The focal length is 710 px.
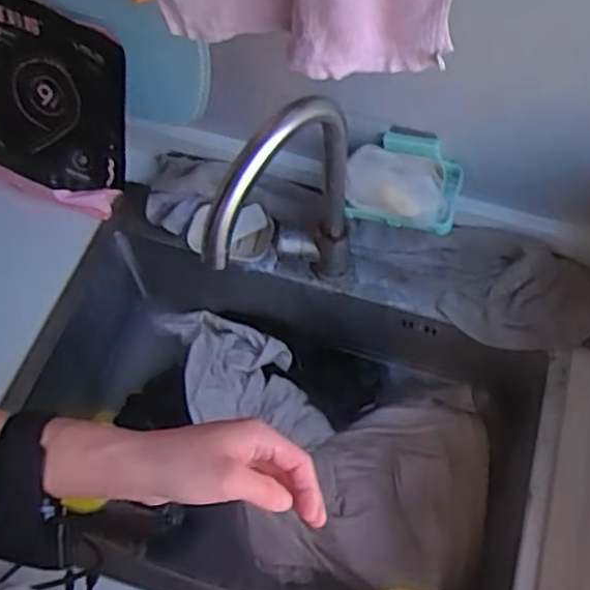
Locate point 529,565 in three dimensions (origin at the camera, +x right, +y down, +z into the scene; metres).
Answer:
(0.239, 0.275, 0.720)

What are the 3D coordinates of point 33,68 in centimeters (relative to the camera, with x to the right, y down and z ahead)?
(-29.8, -25.9, 81.0)

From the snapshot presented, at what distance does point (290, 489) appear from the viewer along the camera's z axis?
465 mm

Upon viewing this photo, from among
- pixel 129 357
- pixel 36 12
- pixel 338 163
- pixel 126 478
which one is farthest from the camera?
pixel 129 357

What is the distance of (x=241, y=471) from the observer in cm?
44.2

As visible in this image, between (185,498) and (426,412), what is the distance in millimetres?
543

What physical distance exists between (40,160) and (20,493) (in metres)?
0.517

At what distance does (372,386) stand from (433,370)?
3.39 inches

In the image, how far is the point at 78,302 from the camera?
87.2 cm

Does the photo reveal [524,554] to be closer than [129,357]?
Yes

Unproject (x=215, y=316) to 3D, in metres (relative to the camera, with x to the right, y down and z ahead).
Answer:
(-0.111, 0.029, 0.998)

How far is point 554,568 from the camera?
0.719 meters

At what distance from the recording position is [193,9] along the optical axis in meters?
0.554

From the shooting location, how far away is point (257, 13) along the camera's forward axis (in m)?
0.553

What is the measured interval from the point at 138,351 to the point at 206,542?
268mm

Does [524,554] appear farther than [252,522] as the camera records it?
No

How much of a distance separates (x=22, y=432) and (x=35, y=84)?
51.0cm

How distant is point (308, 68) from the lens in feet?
1.777

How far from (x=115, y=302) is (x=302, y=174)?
11.56 inches

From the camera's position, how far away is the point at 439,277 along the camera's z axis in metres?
0.855

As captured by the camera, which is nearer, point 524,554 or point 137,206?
point 524,554

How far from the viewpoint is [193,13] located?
0.558 m

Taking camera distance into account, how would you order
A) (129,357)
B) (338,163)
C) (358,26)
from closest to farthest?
(358,26) → (338,163) → (129,357)
